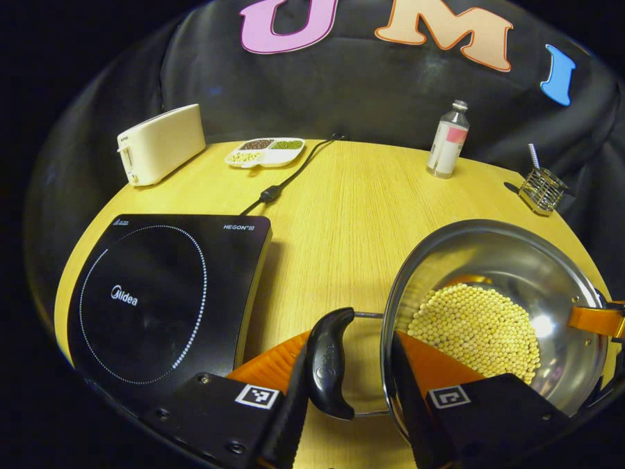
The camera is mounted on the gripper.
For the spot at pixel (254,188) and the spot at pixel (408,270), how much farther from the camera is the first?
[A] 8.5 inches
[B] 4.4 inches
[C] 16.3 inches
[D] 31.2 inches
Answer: [A] 8.5 inches
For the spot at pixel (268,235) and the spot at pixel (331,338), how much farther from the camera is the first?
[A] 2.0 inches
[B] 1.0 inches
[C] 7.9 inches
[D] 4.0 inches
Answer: [D] 4.0 inches
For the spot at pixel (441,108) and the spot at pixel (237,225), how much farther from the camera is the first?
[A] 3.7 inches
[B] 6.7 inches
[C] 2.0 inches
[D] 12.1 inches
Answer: [B] 6.7 inches
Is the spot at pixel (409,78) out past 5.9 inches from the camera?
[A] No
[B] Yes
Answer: [B] Yes
